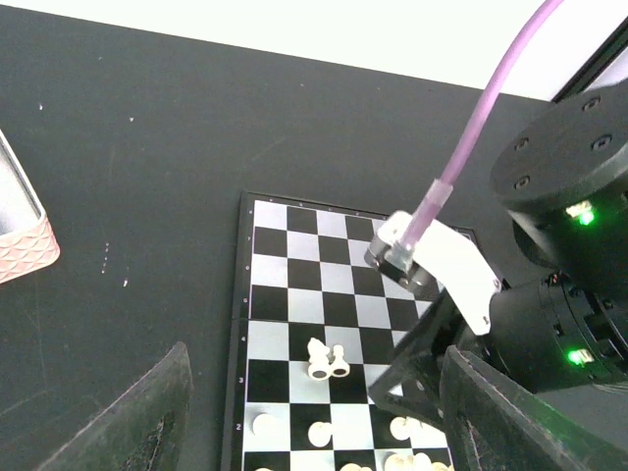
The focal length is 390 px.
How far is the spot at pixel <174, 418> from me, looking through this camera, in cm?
8.5 cm
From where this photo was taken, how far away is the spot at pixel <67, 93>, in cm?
41.5 cm
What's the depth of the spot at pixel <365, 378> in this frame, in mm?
310 mm
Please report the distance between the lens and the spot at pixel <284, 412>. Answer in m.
0.277 m
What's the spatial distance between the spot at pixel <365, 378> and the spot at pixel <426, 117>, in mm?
453 mm
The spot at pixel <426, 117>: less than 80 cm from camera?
yes
